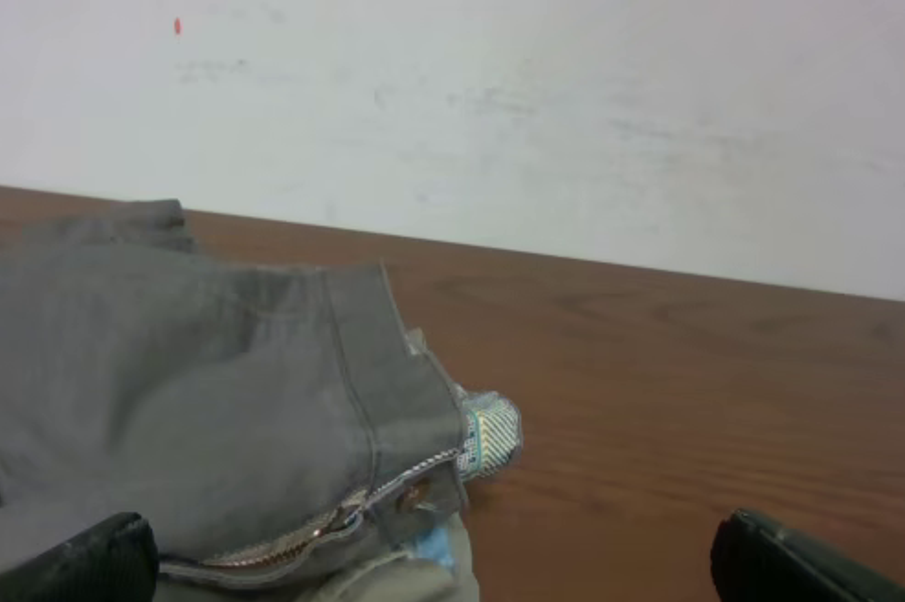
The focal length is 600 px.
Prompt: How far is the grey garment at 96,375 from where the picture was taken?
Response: 10.6 inches

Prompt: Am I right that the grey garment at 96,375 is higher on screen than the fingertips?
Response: yes

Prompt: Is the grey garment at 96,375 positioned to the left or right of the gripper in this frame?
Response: left

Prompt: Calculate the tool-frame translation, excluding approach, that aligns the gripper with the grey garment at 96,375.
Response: 6.1 inches left, 2.5 inches down

